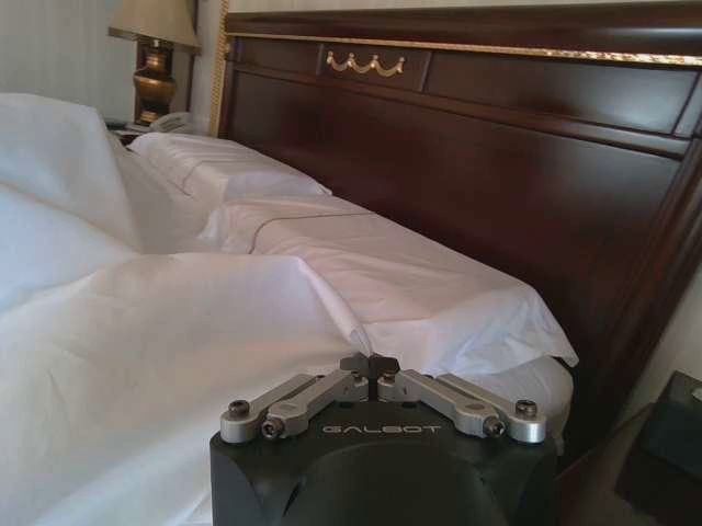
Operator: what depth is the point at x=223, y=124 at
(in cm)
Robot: 196.4 centimeters
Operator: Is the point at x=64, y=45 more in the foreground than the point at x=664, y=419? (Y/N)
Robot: N
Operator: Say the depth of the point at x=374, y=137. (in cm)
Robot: 125.3 centimeters
